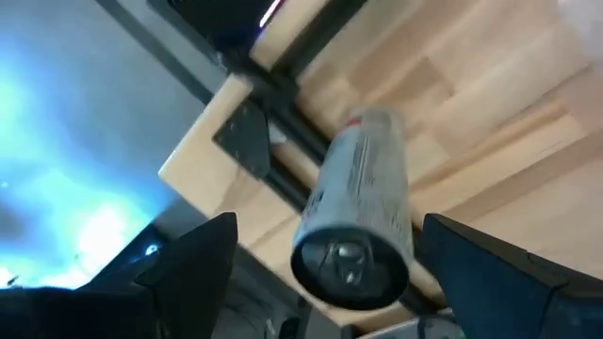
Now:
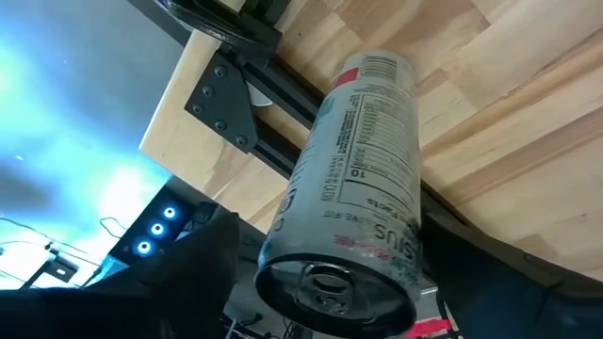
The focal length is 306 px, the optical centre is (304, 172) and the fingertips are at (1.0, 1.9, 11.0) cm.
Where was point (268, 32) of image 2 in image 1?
[291, 86]
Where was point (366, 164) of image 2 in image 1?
[374, 177]
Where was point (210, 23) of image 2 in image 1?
[246, 74]
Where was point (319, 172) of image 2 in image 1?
[342, 179]
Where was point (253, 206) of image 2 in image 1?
[255, 233]
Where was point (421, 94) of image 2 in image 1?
[408, 140]
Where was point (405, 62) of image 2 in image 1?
[394, 115]
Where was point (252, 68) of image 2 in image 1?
[274, 111]
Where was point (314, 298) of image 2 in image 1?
[334, 270]
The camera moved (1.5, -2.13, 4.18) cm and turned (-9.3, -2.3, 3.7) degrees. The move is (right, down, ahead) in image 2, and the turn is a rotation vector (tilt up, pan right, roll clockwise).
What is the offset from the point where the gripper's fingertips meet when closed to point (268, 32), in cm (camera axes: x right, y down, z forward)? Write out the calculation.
Match in image 1: (291, 86)
Lens distortion: small
Corrected for the turn = (291, 86) rotated by (9.3, 2.3, -3.7) degrees = (295, 30)
Shift in x = 295 − 268 = 27 px
Pixels from centre = 295 − 304 = -9 px
Depth = (focal length × move right − pixels from centre × move ahead) / shift = (306 × 1.5 − (-9) × 4.18) / 27 = (459 − (-37.62)) / 27 = 496.62 / 27 = 18.4 cm
Right of the camera = (x − centre x) × depth / focal length = (268 − 304) × 18.4 / 306 = -2.2 cm
Down from the camera = (y − centre y) × depth / focal length = (32 − 172) × 18.4 / 306 = -8.4 cm
Offset = (right, down, depth) − fingertips = (-2.2, -8.4, 18.4) − (1.0, 1.9, 11.0) = (-3.2, -10.3, 7.4) cm
Between the fingers? no
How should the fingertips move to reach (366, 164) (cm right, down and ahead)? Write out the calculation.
Match in image 1: (374, 177)
Lens distortion: small
Corrected for the turn = (374, 177) rotated by (9.3, 2.3, -3.7) degrees = (387, 122)
Shift in y = 122 − 164 = -42 px
Pixels from centre = 122 − 172 = -50 px
Depth = (focal length × move down − pixels from centre × move ahead) / shift = (306 × (-2.13) − (-50) × 4.18) / (-42) = (-651.78 − (-209)) / (-42) = -442.78 / (-42) = 10.5 cm
Right of the camera = (x − centre x) × depth / focal length = (366 − 304) × 10.5 / 306 = 2.1 cm
Down from the camera = (y − centre y) × depth / focal length = (164 − 172) × 10.5 / 306 = -0.3 cm
Offset = (right, down, depth) − fingertips = (2.1, -0.3, 10.5) − (1.0, 1.9, 11.0) = (1.1, -2.2, -0.5) cm
Between the fingers? no
